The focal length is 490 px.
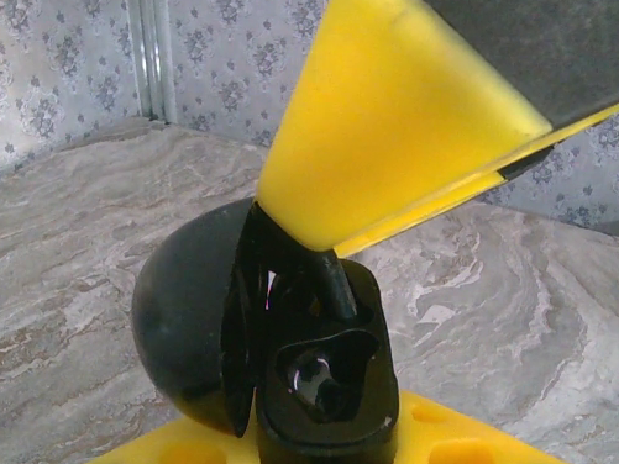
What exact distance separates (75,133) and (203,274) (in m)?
0.700

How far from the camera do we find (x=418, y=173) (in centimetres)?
6.7

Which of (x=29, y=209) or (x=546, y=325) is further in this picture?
(x=29, y=209)

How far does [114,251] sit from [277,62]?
379 mm

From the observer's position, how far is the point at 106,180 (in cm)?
57.0

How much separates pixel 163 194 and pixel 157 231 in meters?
0.076

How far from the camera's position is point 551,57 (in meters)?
0.062

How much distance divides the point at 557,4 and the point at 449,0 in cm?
1.5

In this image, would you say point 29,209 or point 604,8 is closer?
point 604,8

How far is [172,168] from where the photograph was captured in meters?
0.606

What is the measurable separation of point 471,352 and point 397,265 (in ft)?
0.387

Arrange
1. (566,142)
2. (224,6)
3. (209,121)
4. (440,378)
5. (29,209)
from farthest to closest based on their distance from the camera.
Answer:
(209,121) → (224,6) → (566,142) → (29,209) → (440,378)

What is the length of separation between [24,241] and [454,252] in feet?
1.388

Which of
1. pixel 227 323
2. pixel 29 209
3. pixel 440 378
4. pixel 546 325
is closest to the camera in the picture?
pixel 227 323

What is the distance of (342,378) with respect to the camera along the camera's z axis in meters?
0.077

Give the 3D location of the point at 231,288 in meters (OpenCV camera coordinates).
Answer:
(-0.010, 0.007, 0.065)

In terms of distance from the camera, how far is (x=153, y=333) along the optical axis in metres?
0.061

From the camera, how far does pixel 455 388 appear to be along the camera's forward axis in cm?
35.4

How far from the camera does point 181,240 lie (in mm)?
72

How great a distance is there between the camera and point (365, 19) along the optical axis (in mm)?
62

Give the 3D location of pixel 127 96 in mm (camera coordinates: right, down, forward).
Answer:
(-280, -208, 754)

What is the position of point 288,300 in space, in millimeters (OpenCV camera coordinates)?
(-4, 12, 84)

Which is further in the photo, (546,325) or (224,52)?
(224,52)
